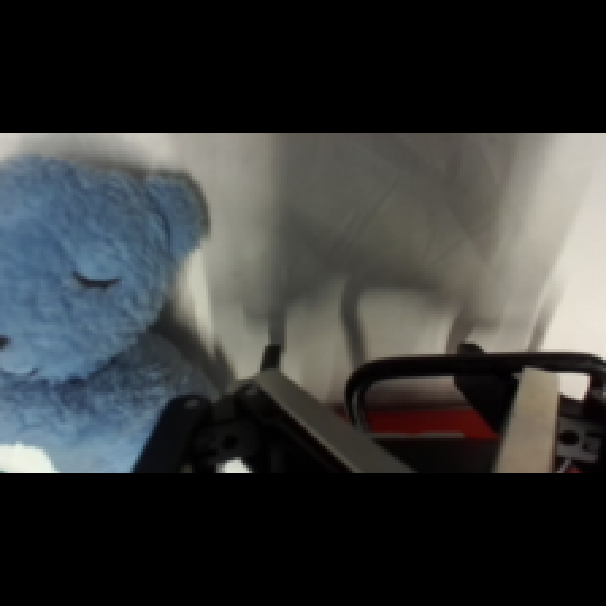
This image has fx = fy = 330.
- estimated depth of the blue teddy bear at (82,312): 9.9 centimeters
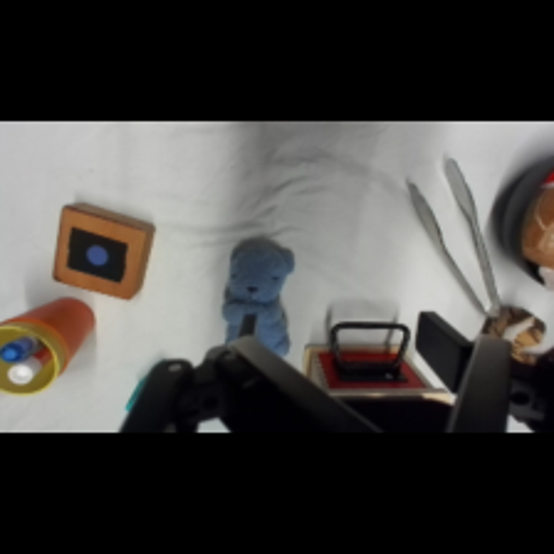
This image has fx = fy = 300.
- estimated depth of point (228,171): 35.8 centimeters
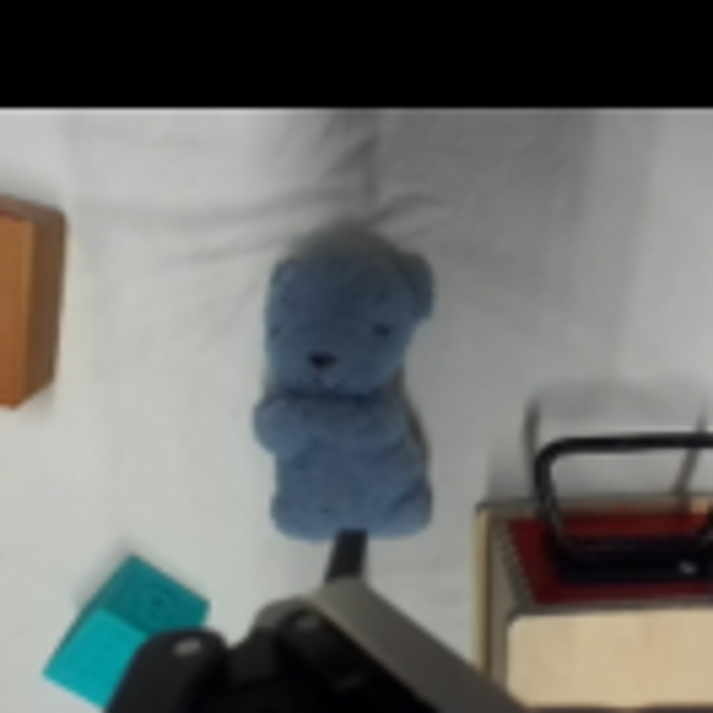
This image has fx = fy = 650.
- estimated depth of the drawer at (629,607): 27.9 centimeters
